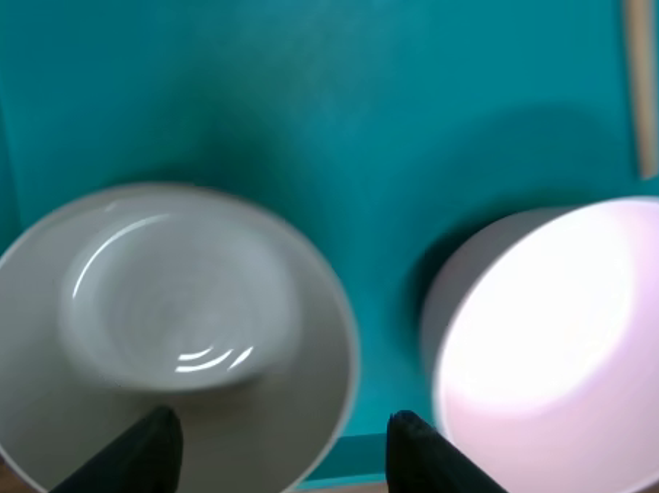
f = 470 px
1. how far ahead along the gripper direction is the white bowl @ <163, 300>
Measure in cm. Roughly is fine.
9 cm
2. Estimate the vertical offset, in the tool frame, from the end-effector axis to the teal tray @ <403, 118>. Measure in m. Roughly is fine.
Up by 0.04 m
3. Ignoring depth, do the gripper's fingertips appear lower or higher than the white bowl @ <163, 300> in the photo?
Lower
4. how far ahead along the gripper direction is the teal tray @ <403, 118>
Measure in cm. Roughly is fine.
12 cm
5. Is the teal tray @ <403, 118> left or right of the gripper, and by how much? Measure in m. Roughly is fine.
Right by 0.05 m
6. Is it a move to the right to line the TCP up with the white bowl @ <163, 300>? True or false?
False
